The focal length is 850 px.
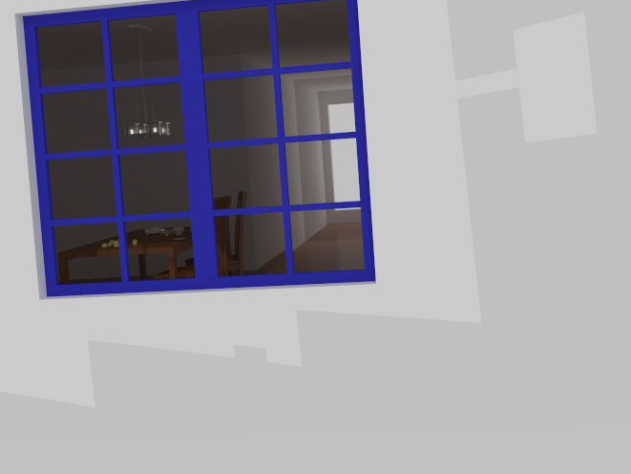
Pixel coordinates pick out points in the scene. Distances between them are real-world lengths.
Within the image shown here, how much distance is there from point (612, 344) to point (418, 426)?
98cm

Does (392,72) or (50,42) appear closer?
(392,72)

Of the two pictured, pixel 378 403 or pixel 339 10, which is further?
pixel 339 10

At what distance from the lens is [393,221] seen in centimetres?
401

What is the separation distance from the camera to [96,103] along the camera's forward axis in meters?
9.51

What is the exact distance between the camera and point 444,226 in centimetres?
398

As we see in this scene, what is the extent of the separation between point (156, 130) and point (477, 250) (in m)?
3.73

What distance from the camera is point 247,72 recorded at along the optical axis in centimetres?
410

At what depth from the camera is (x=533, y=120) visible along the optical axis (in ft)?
12.7

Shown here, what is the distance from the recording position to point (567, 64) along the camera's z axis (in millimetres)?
3821

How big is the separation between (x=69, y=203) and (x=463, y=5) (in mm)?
6825

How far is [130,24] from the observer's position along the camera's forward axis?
681 cm

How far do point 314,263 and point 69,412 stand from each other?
630cm

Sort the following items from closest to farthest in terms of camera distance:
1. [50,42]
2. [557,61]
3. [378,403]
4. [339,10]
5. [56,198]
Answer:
[557,61]
[378,403]
[339,10]
[50,42]
[56,198]

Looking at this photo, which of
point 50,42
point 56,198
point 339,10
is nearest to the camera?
point 339,10

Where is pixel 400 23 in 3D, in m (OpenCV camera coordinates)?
(0.40, -0.99, 3.90)

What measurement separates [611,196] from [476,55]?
89cm

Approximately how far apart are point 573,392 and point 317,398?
120 cm

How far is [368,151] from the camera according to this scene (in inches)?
157

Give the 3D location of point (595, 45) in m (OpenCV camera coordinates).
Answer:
(1.27, -0.87, 3.80)

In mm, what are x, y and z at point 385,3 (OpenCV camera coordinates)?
(325, -1087, 3900)

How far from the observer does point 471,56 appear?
12.7 ft

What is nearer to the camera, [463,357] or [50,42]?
[463,357]
